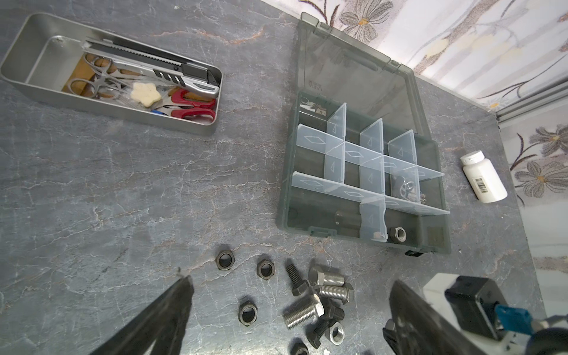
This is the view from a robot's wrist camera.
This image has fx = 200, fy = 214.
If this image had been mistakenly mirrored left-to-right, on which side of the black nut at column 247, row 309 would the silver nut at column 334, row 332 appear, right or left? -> left
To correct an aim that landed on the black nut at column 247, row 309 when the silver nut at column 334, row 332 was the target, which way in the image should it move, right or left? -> right
